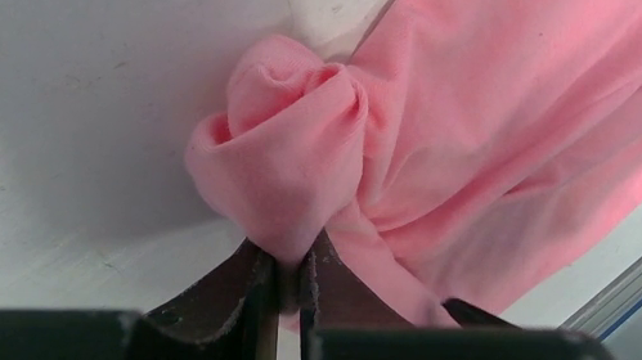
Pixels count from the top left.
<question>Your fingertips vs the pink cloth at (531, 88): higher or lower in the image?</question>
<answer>lower</answer>
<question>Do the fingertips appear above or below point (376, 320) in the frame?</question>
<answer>above</answer>
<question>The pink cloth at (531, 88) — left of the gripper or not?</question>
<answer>no</answer>
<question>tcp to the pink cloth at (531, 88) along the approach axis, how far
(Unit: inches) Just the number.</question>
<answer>2.4</answer>
